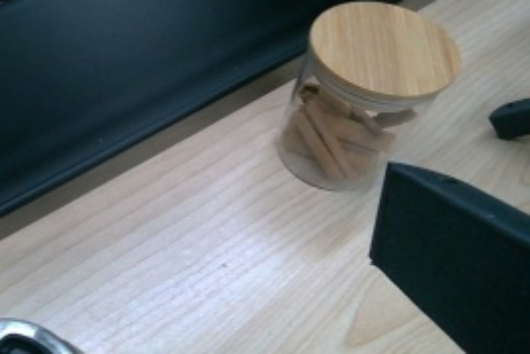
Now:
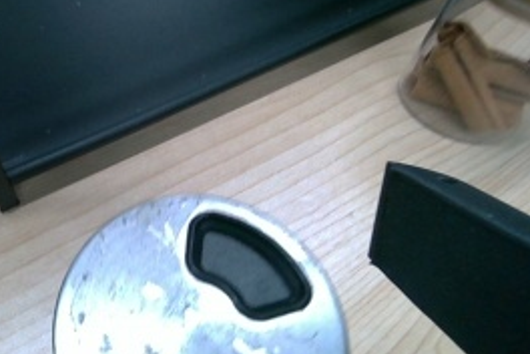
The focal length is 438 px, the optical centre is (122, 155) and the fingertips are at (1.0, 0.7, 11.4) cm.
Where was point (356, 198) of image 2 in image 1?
[230, 249]
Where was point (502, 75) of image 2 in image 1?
[350, 132]
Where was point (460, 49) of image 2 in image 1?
[311, 112]
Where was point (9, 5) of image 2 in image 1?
out of view
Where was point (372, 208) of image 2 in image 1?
[243, 257]
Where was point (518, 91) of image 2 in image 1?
[364, 146]
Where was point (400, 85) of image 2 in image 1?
[278, 137]
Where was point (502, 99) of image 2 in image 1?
[355, 151]
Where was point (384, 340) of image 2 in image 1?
out of view
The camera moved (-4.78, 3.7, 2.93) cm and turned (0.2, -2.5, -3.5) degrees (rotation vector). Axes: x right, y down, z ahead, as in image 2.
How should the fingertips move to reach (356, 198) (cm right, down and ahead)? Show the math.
Same point in image 1: (230, 249)
Lens distortion: small
Corrected for the turn = (230, 249) rotated by (-0.2, 2.5, 3.5) degrees = (244, 259)
Shift in x = 244 - 356 = -112 px
Pixels from centre = 244 - 122 = 122 px
Depth = (focal length * move right - pixels from centre * move ahead) / shift = (438 * (-4.78) - 122 * 2.93) / (-112) = (-2093.64 - 357.46) / (-112) = -2451.1 / (-112) = 21.9 cm
Right of the camera = (x - centre x) * depth / focal length = (356 - 122) * 21.9 / 438 = 11.7 cm
Down from the camera = (y - centre y) * depth / focal length = (198 - 155) * 21.9 / 438 = 2.1 cm
Offset = (right, down, depth) - fingertips = (11.7, 2.1, 21.9) - (1.0, 0.7, 11.4) = (10.7, 1.4, 10.5) cm
Between the fingers? no
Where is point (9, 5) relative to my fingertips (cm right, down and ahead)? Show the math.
Same point in image 1: out of view, so can't triangulate
Depth ~ 30.7 cm
Right of the camera = (x - centre x) * depth / focal length = (9 - 122) * 30.7 / 438 = -7.9 cm
Down from the camera = (y - centre y) * depth / focal length = (5 - 155) * 30.7 / 438 = -10.5 cm
Offset = (right, down, depth) - fingertips = (-7.9, -10.5, 30.7) - (1.0, 0.7, 11.4) = (-8.9, -11.2, 19.3) cm
Between the fingers? no
